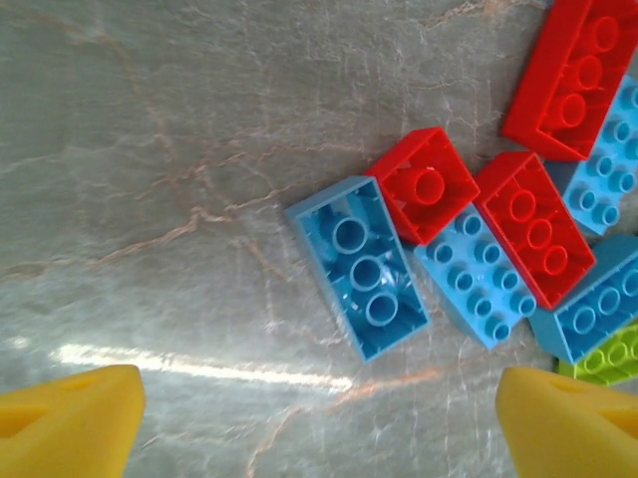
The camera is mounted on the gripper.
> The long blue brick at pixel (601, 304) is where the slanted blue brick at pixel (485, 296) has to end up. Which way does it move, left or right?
right
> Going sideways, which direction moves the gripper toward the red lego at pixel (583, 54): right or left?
right
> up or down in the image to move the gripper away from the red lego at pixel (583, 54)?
down
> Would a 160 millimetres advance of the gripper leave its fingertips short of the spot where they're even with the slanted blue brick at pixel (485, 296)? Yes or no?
no
